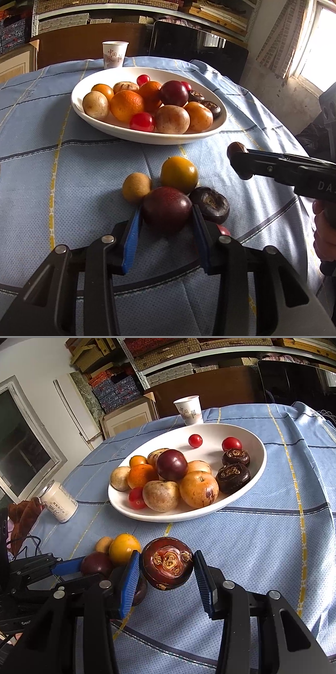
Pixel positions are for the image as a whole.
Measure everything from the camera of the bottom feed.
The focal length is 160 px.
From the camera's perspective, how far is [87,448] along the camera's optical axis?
138.4cm

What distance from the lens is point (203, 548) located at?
0.159m

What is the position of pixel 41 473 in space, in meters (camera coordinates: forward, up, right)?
(1.076, 0.308, -1.138)

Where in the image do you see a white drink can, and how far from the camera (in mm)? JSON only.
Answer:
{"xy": [59, 502], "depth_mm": 283}

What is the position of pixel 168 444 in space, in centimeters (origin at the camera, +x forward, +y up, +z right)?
(32.5, 13.3, 0.0)

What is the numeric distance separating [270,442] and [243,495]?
161 mm

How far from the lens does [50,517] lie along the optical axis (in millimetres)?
372

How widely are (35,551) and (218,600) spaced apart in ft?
1.419

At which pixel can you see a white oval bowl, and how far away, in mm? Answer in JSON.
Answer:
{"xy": [257, 462], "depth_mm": 177}

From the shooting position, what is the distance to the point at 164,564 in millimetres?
106

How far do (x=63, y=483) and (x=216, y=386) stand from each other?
113.4cm

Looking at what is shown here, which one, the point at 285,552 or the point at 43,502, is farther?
the point at 43,502

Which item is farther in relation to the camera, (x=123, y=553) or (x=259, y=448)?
(x=259, y=448)

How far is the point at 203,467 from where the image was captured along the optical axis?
0.197m

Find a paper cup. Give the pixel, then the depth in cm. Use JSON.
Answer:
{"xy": [189, 409], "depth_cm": 36.6}

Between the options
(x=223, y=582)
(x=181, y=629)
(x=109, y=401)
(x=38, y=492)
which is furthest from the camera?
(x=109, y=401)

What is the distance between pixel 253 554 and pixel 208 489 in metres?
0.080

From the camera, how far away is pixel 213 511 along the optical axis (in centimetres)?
14.9

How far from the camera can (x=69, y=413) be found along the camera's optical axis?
1120 mm

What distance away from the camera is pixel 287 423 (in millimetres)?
265
